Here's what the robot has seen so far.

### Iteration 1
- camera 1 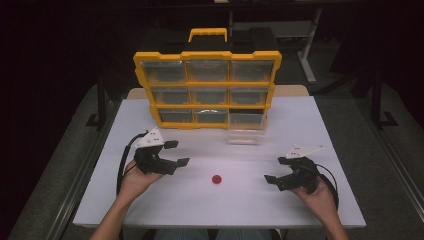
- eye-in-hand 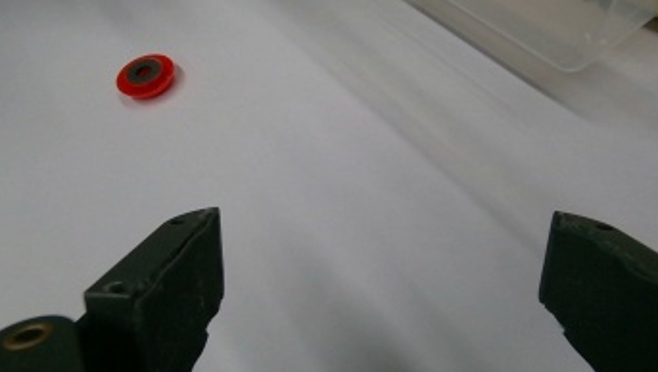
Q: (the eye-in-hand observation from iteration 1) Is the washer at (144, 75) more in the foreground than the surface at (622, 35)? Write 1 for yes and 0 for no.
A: 0
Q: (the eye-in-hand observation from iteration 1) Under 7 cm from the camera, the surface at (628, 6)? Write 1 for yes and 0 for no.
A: 0

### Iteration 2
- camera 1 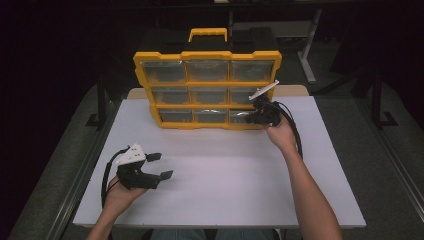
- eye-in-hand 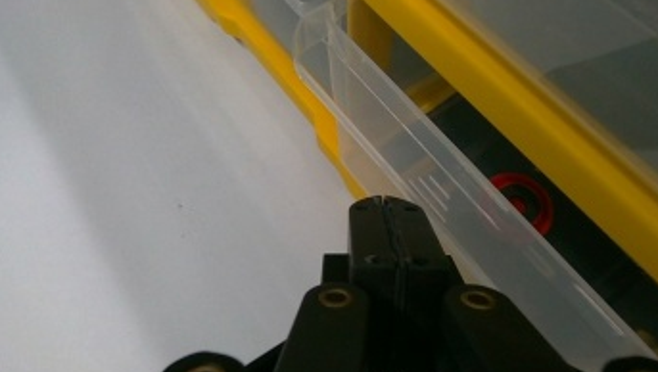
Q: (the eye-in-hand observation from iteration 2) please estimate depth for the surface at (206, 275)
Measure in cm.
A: 19.2 cm.
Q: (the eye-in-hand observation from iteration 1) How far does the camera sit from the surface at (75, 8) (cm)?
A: 26.8 cm.
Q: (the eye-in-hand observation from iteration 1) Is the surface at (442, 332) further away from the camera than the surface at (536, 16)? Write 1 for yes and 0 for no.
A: 0
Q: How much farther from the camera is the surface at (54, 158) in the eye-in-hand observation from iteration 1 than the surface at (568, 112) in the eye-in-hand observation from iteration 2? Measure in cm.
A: 12.3 cm.
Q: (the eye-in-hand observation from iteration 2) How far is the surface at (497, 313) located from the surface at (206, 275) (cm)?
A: 15.2 cm.
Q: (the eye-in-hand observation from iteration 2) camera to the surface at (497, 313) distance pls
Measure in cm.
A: 6.7 cm.
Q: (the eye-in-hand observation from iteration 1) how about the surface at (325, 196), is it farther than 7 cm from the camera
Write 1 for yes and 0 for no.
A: 1
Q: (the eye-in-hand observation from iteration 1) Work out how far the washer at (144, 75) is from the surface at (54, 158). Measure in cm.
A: 5.8 cm.
